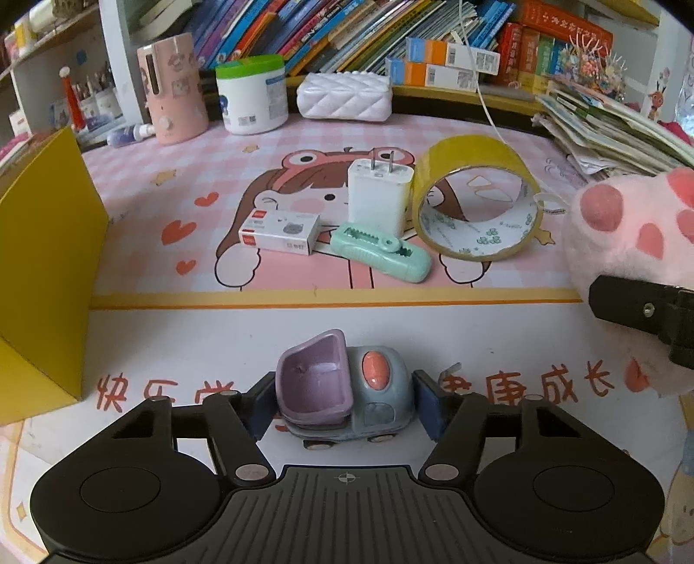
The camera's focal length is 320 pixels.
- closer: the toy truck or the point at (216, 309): the toy truck
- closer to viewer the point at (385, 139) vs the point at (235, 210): the point at (235, 210)
